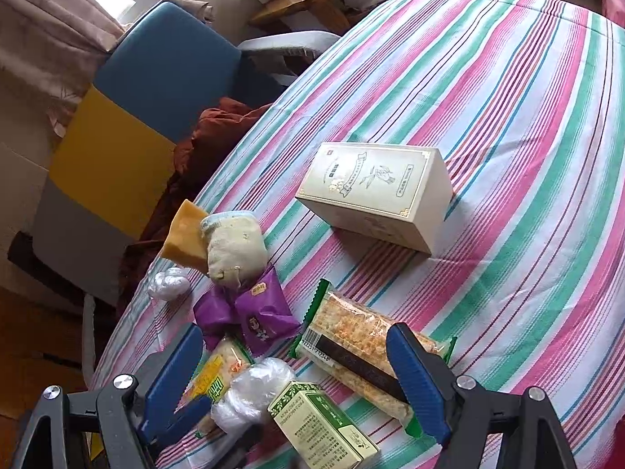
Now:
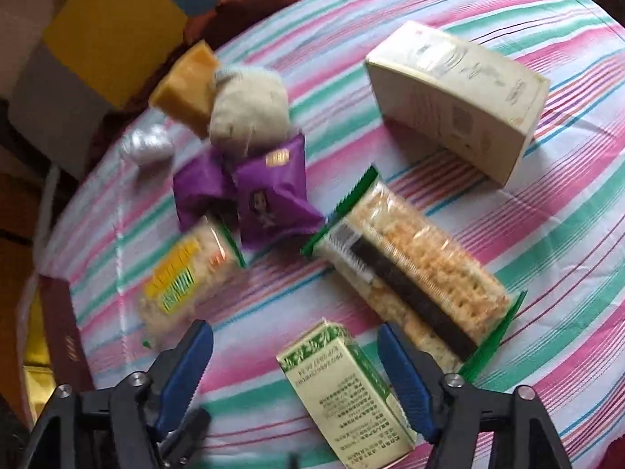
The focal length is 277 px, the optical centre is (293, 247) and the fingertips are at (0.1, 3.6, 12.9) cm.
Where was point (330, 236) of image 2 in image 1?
[303, 340]
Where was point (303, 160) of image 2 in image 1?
[277, 284]
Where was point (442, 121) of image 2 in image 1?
[365, 223]
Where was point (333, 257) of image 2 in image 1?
[308, 354]
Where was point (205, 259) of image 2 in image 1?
[228, 368]
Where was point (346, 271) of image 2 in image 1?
[318, 362]
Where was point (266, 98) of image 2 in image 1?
[242, 240]
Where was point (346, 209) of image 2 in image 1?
[310, 318]
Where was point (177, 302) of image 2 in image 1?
[214, 402]
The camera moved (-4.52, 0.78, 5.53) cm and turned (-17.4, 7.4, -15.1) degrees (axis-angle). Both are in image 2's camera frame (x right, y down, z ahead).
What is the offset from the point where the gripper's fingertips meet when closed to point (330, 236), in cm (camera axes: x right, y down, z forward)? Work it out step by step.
In image 1: (303, 340)
Lens distortion: small
Corrected for the turn = (303, 340) rotated by (17.4, -7.4, 15.1) degrees = (255, 249)
Shift in x = 255 - 330 = -75 px
Pixels from centre = 255 - 293 = -38 px
Depth = (focal length × move right - pixels from centre × move ahead) / shift = (277 × (-4.52) - (-38) × 5.53) / (-75) = (-1252.04 - (-210.14)) / (-75) = -1041.9 / (-75) = 13.9 cm
Right of the camera = (x - centre x) × depth / focal length = (330 - 293) × 13.9 / 277 = 1.9 cm
Down from the camera = (y - centre y) × depth / focal length = (236 - 247) × 13.9 / 277 = -0.6 cm
Offset = (right, down, depth) - fingertips = (1.9, -0.6, 13.9) - (0.1, 3.6, 12.9) = (1.8, -4.2, 1.0) cm
Between the fingers? no
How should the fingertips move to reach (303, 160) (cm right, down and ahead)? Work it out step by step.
In image 1: (277, 284)
Lens distortion: small
Corrected for the turn = (277, 284) rotated by (17.4, -7.4, 15.1) degrees = (242, 189)
Shift in x = 242 - 303 = -61 px
Pixels from centre = 242 - 293 = -51 px
Depth = (focal length × move right - pixels from centre × move ahead) / shift = (277 × (-4.52) - (-51) × 5.53) / (-61) = (-1252.04 - (-282.03)) / (-61) = -970.01 / (-61) = 15.9 cm
Right of the camera ≈ 0.6 cm
Down from the camera ≈ -5.2 cm
Offset = (right, down, depth) - fingertips = (0.6, -5.2, 15.9) - (0.1, 3.6, 12.9) = (0.5, -8.8, 3.0) cm
Between the fingers? no
